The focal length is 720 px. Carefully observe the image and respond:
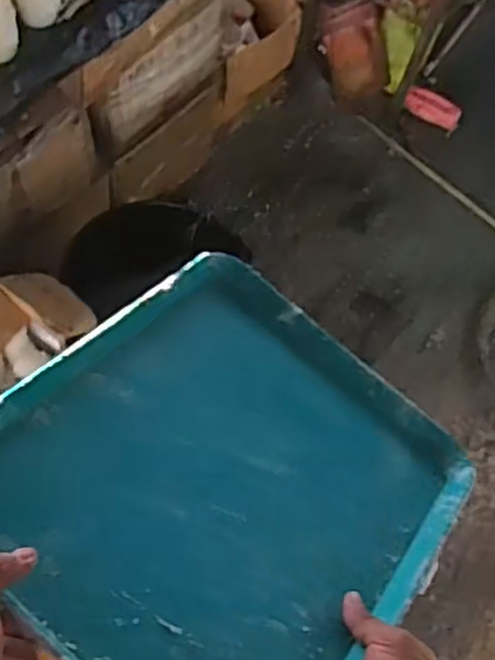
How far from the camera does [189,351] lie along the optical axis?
0.674 m

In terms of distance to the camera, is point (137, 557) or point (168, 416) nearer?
point (137, 557)

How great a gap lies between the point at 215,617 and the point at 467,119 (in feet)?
5.527

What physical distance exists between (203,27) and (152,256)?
0.475 meters

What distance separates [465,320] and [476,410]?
0.715 ft

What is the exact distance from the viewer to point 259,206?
1.792 metres

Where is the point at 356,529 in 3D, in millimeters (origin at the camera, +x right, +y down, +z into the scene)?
(94, 176, 632)

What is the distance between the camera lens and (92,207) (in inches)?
59.59

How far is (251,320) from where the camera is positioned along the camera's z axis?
72.9cm

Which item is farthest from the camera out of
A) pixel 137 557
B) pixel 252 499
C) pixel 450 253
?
pixel 450 253

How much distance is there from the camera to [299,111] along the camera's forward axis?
1920 millimetres

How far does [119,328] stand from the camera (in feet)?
2.100

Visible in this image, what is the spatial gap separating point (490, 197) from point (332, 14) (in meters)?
0.550

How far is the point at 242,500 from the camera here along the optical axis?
599mm

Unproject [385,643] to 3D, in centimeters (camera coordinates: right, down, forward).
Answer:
(10.1, 23.0, 51.6)

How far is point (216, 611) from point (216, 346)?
10.43 inches

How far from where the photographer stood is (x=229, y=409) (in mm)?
655

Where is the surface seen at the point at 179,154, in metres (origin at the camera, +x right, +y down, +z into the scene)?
(-0.166, -0.391, 1.741)

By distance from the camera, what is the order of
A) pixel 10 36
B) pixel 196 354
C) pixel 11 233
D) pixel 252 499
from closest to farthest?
pixel 252 499 < pixel 196 354 < pixel 10 36 < pixel 11 233

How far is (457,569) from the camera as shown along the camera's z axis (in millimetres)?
1431

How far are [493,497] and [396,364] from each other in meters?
0.338

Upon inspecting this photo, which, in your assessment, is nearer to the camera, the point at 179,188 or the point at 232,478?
the point at 232,478

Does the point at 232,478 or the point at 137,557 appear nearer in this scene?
the point at 137,557
